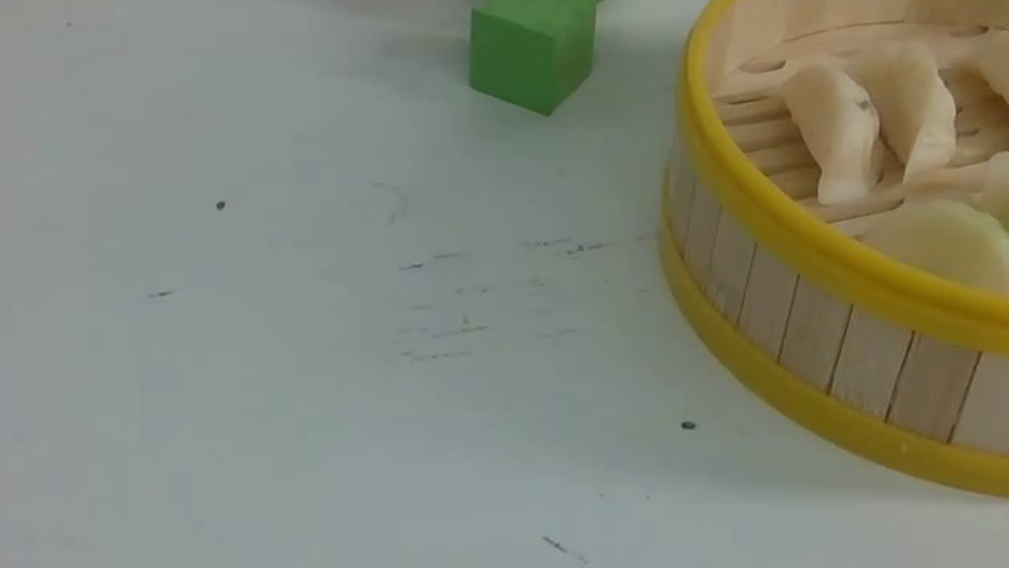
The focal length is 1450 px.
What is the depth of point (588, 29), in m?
0.541
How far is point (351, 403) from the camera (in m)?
0.425
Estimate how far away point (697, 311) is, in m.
0.451
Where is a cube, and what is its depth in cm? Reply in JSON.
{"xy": [533, 16], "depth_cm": 52.5}
